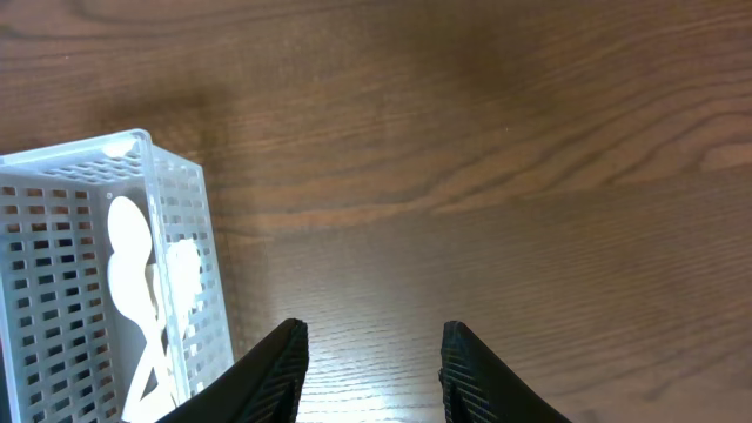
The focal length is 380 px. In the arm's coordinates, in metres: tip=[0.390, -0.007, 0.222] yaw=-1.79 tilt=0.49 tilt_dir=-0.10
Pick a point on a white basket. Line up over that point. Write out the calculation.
White basket: at (72, 344)
Spot straight below the gripper: (390, 266)
Gap right in the image: about -0.250 m
Gap up in the image: about -0.060 m
Image right, in the arm's axes = (cos(yaw), sin(yaw)) = (cos(-1.79), sin(-1.79)) = (-0.217, -0.976)
Image up, in the arm's axes = (-sin(yaw), cos(yaw)) = (0.976, -0.217)
Move = gap right * image right + gap up * image up = -0.250 * (-0.217, -0.976) + (-0.060) * (0.976, -0.217) = (-0.004, 0.257) m
Target = tip + move = (0.390, -0.007) + (-0.004, 0.257) = (0.386, 0.250) m
Distance to move = sqrt((-0.004)^2 + 0.257^2) = 0.257 m
Already lined up (within 0.02 m)? 0.257 >= 0.02, so no
